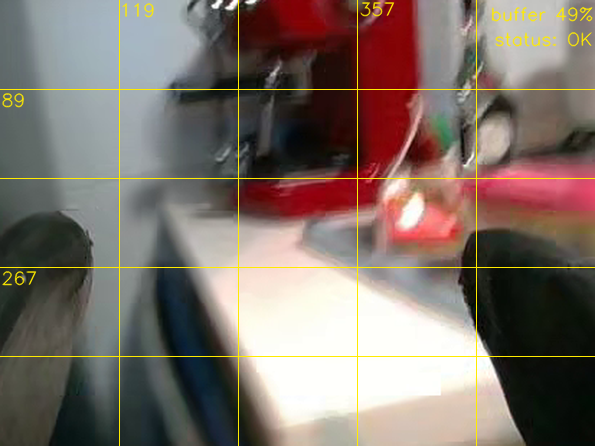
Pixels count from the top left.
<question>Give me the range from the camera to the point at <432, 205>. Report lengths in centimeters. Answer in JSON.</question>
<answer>{"estimate_cm": 45.7}</answer>
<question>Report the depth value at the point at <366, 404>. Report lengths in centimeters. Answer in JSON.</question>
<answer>{"estimate_cm": 27.7}</answer>
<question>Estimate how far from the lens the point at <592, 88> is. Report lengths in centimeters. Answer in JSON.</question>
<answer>{"estimate_cm": 77.0}</answer>
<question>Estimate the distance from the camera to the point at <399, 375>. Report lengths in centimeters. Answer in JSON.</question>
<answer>{"estimate_cm": 29.9}</answer>
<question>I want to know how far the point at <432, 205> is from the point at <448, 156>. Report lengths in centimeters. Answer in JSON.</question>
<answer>{"estimate_cm": 4.5}</answer>
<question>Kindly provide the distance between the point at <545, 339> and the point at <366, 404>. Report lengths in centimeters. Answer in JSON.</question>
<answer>{"estimate_cm": 20.6}</answer>
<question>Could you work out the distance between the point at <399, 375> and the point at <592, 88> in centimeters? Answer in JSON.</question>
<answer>{"estimate_cm": 62.1}</answer>
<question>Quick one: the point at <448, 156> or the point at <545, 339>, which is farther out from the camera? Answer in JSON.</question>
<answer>{"estimate": "point at <448, 156>"}</answer>
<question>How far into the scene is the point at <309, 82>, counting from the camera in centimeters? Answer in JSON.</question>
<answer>{"estimate_cm": 68.8}</answer>
